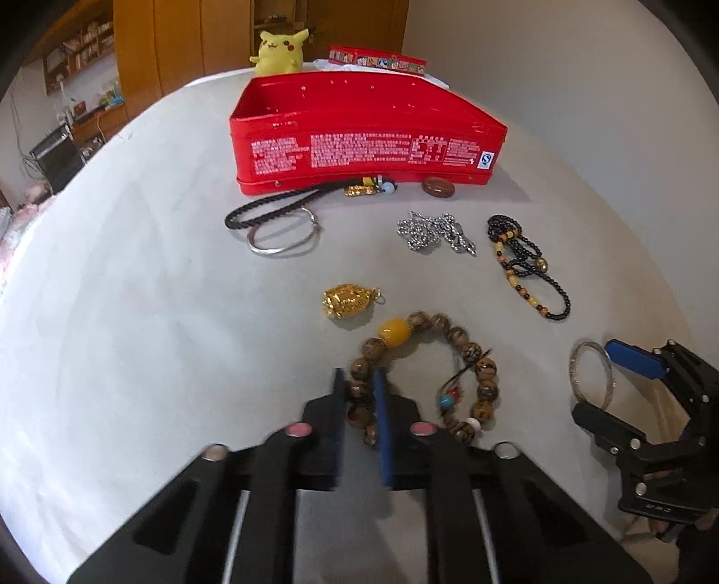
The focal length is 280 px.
If a marble started at the white cloth at [151, 341] and rolled straight toward the right edge of the photo, would it cross the photo's centre line? Answer in JSON. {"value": "yes"}
If the photo were flipped horizontally, which side would the white cloth at [151, 341] be on, left or right? Answer in JSON. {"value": "right"}
